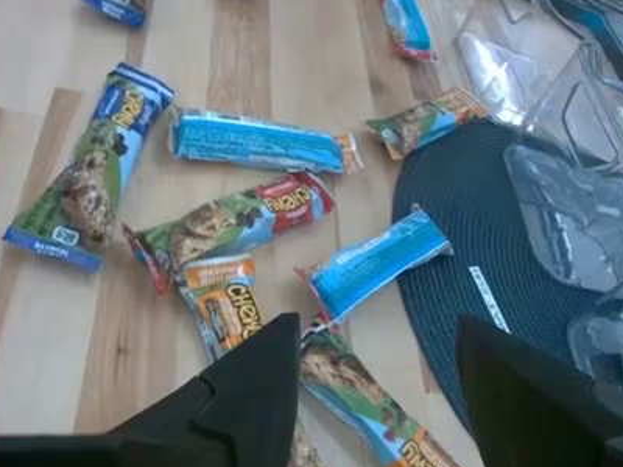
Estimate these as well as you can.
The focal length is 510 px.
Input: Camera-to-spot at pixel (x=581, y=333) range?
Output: 352 millimetres
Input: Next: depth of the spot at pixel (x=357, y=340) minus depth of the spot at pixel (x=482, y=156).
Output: -148 millimetres
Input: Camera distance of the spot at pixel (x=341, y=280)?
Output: 280 millimetres
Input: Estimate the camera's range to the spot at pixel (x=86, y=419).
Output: 212 millimetres
